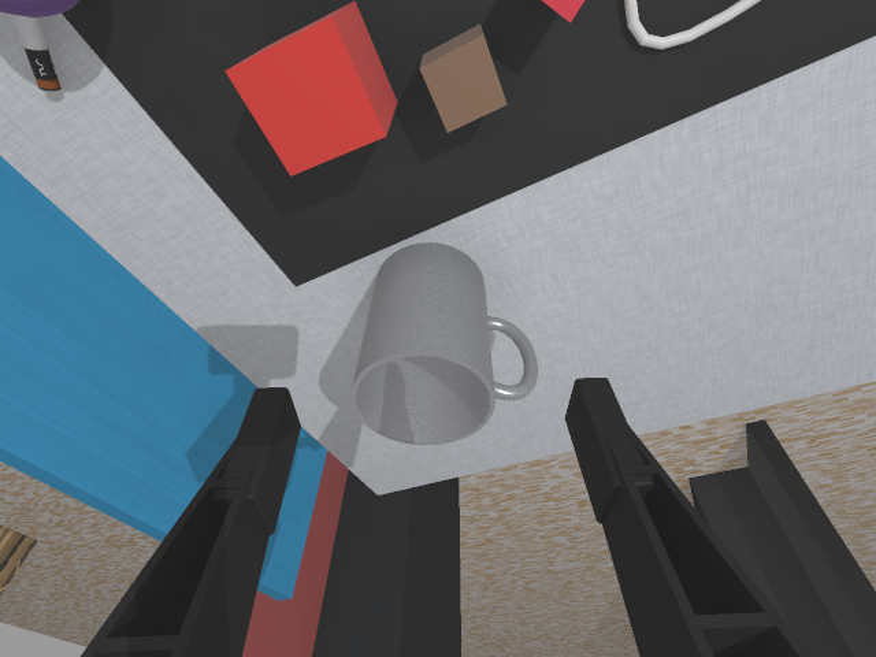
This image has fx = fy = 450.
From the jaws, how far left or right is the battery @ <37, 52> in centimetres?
21.1 to the left
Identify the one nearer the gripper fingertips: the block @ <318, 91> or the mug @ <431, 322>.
mug
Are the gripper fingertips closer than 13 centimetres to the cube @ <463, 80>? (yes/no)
No
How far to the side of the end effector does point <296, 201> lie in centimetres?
8.9 to the left
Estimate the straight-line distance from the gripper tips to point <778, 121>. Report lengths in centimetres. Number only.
28.6
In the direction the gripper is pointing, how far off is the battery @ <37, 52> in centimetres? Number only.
20.5
